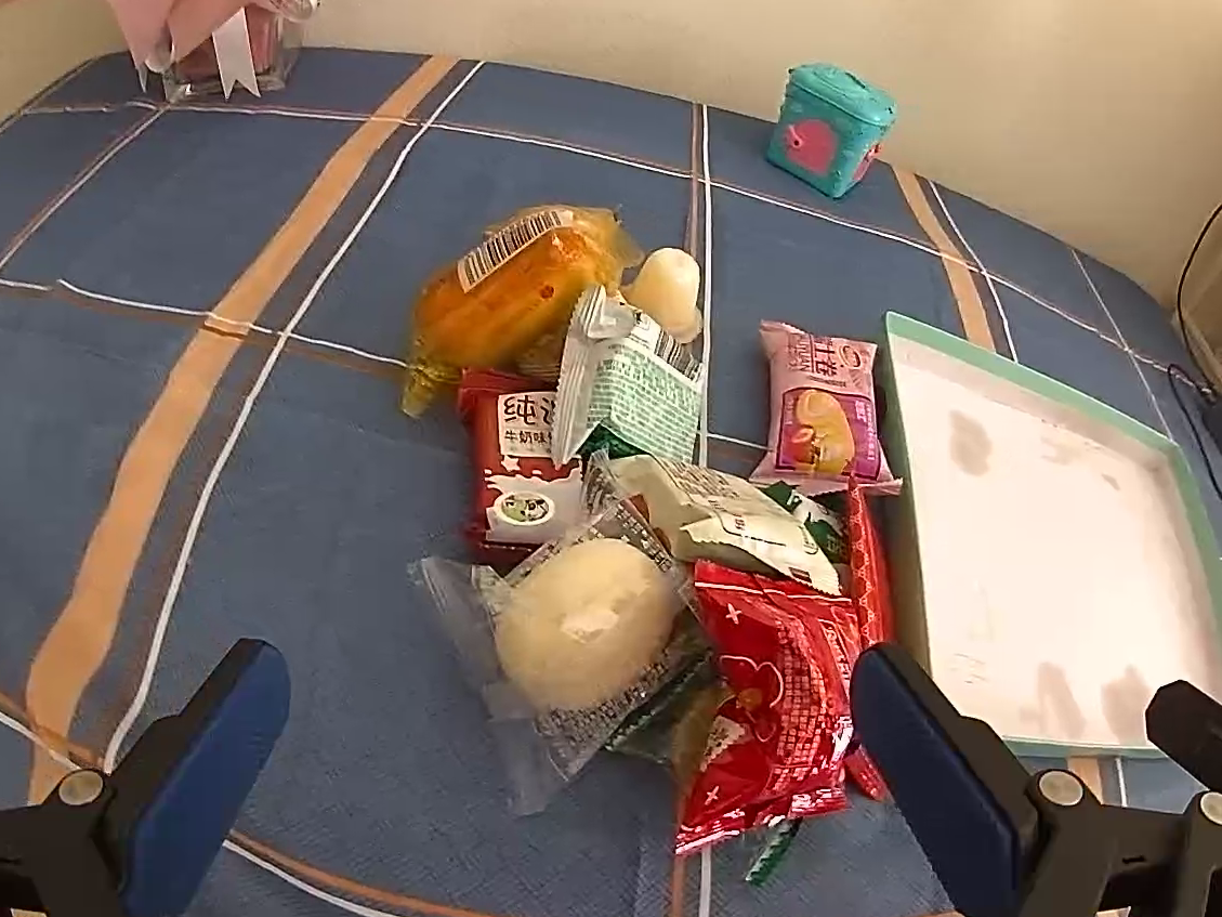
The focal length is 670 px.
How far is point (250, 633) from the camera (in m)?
0.21
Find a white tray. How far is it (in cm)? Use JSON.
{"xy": [1058, 579], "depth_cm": 28.1}
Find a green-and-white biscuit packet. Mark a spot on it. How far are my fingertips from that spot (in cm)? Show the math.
Where the fingertips would meet: pixel (564, 629), depth: about 13.1 cm
Green-and-white biscuit packet: pixel (631, 389), depth: about 24.5 cm
Ahead = object depth - fingertip depth = 24.5 - 13.1 = 11.4 cm
Right of the fingertips: about 2.5 cm
Down from the fingertips: about -6.0 cm
Total distance = sqrt(ahead^2 + right^2 + down^2) = sqrt(11.4^2 + 2.5^2 + (-6.0)^2) = 13.1 cm
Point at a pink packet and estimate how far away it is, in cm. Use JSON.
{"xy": [824, 442], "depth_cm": 26.7}
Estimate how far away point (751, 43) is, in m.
0.50
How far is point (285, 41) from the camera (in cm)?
44.5
